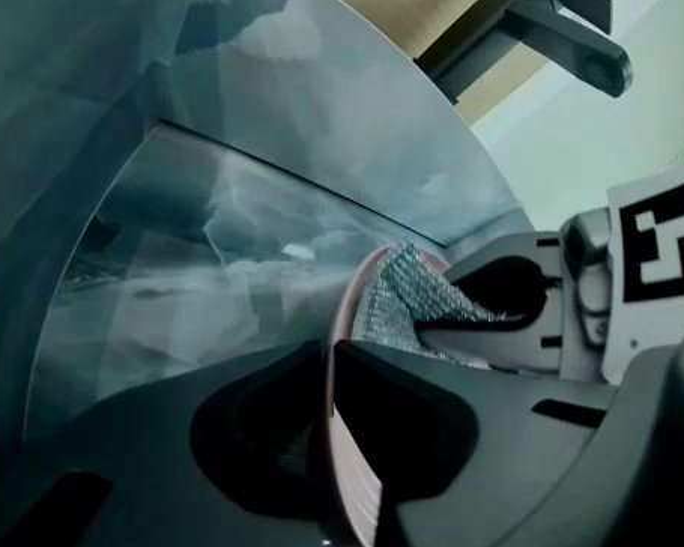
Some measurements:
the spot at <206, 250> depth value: 112 mm.
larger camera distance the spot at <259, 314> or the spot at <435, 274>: The spot at <435, 274>.
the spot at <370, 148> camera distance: 168 mm.
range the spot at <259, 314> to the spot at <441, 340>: 118 mm.
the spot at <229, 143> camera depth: 144 mm.
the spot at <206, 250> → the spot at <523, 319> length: 188 mm.
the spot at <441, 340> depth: 151 mm.
